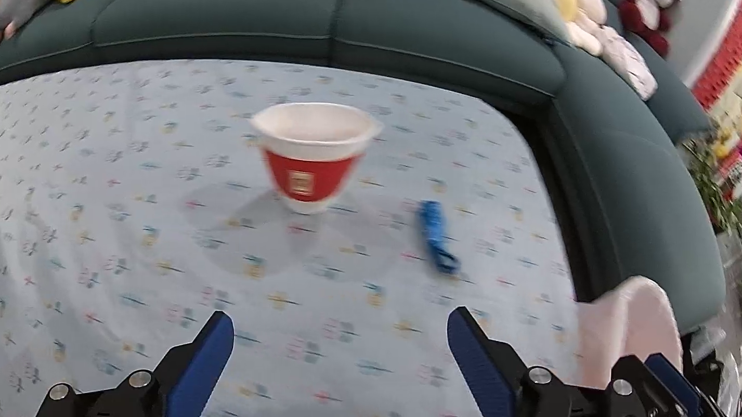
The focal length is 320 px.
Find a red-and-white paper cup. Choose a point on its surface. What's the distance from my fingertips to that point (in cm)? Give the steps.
Where the fingertips would meet: pixel (337, 308), depth ~ 13.1 cm
Red-and-white paper cup: pixel (312, 145), depth ~ 20.3 cm
Forward = object depth - fingertip depth = 20.3 - 13.1 = 7.2 cm
Right of the fingertips ~ -1.6 cm
Down from the fingertips ~ -8.6 cm
Straight-line distance = sqrt(forward**2 + right**2 + down**2) = sqrt(7.2**2 + (-1.6)**2 + (-8.6)**2) = 11.3 cm
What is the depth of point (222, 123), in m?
0.316
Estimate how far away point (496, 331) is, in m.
0.242
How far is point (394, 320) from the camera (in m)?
0.238
